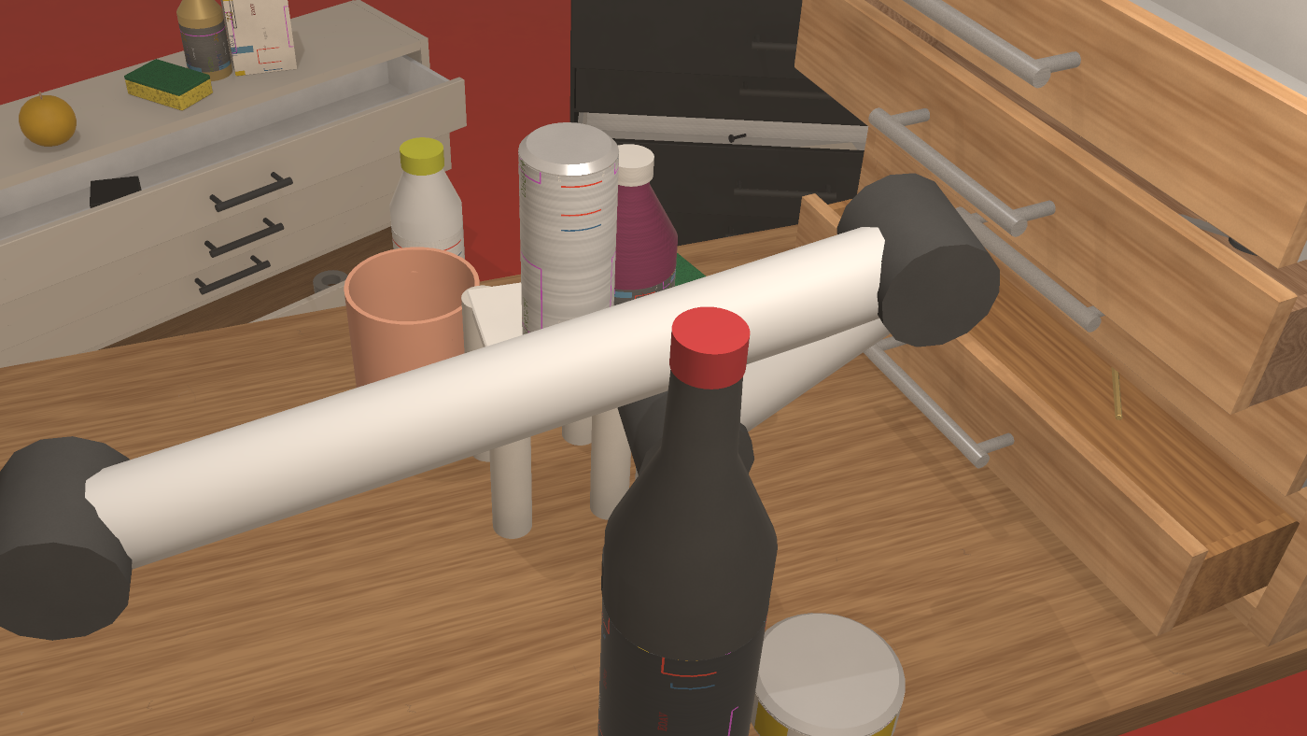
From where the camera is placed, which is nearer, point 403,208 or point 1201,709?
point 403,208

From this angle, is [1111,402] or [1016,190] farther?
[1111,402]

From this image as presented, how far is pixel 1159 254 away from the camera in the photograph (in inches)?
25.30

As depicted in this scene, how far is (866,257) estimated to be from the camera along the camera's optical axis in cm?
63.2

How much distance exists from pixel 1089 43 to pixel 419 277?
1.496 feet

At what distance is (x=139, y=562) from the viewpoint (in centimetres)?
58.0

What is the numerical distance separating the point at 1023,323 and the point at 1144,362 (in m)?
0.198

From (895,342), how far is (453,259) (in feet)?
1.018

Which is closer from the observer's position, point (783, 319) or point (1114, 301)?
point (783, 319)

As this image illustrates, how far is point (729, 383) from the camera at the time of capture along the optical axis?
1.608ft

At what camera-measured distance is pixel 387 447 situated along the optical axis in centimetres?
58.8

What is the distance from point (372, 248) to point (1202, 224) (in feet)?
5.689

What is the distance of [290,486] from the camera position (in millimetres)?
581

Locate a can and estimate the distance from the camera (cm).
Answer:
(826,679), 69.3 cm

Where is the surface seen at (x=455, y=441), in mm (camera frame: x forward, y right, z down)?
(597, -92, 34)

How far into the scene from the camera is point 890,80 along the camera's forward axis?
807mm

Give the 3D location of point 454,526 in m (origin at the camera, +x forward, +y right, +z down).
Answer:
(0.816, -0.127, 0.101)

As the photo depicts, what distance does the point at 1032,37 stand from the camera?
668 millimetres
